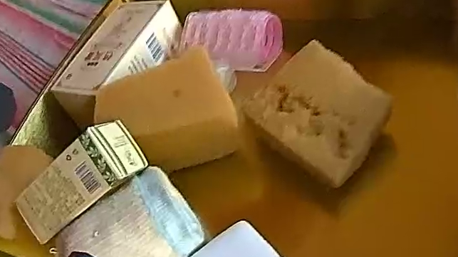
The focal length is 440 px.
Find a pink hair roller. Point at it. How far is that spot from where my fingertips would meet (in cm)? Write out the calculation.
Where the fingertips would meet: at (283, 250), depth ≈ 12.9 cm
Pink hair roller: at (233, 40), depth ≈ 28.9 cm
Ahead = object depth − fingertip depth = 28.9 − 12.9 = 16.0 cm
Right of the fingertips ≈ -3.2 cm
Down from the fingertips ≈ -9.6 cm
Distance = √(ahead² + right² + down²) = √(16.0² + (-3.2)² + (-9.6)²) = 18.9 cm
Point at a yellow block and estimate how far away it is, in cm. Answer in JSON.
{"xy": [169, 114], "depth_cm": 23.2}
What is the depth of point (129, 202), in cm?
20.0
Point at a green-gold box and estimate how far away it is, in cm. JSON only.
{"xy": [83, 179], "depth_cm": 19.9}
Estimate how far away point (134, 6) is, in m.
0.31
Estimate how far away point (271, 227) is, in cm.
23.0
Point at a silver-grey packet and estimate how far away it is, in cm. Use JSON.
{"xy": [133, 235], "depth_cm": 19.0}
